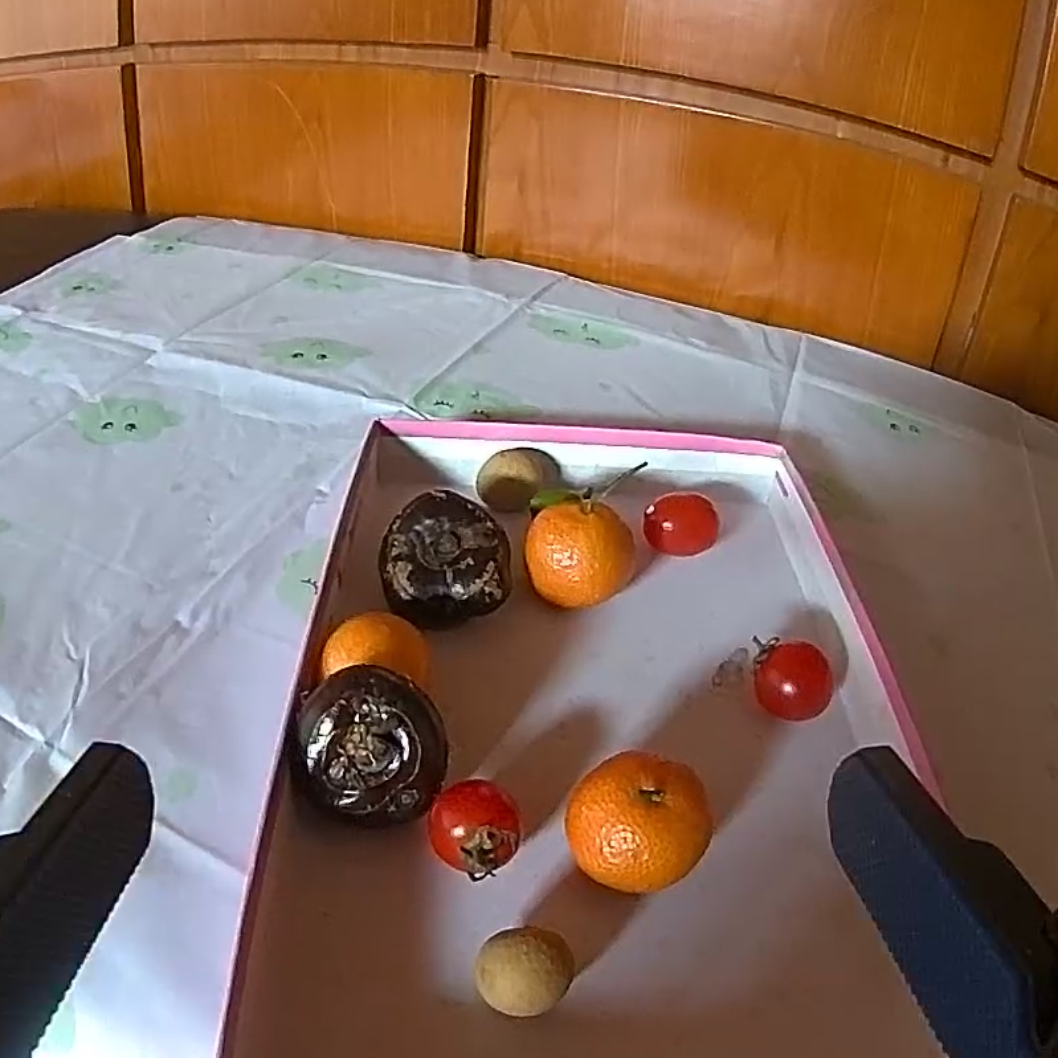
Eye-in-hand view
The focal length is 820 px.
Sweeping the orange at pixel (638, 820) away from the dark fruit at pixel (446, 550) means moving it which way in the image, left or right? right
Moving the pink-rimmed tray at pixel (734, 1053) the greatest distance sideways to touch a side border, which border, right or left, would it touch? left
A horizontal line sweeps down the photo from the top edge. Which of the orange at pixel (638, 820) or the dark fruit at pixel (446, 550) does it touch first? the dark fruit
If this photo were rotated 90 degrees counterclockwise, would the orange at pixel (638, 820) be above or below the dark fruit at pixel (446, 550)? above
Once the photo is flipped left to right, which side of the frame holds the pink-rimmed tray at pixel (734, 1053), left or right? left
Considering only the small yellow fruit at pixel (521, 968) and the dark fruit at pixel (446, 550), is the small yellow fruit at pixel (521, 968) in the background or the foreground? the foreground
